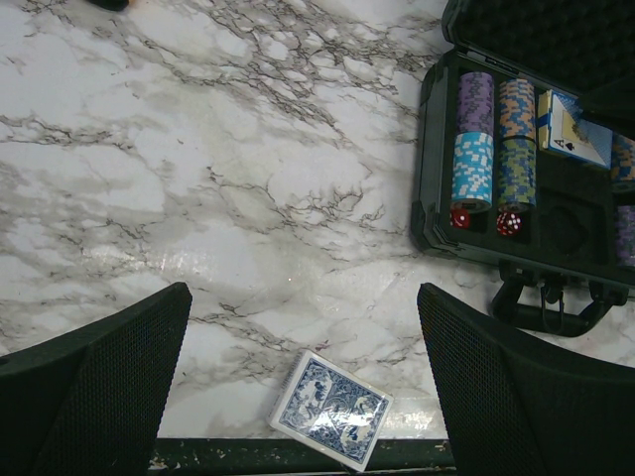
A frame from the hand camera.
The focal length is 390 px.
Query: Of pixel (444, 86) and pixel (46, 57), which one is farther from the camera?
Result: pixel (444, 86)
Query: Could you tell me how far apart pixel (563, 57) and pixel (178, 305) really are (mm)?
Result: ~496 millimeters
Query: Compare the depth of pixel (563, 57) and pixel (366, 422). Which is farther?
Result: pixel (563, 57)
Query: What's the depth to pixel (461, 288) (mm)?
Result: ~402 millimeters
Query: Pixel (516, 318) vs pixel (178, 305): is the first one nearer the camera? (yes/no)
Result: no
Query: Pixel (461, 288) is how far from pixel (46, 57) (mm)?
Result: ~432 millimeters
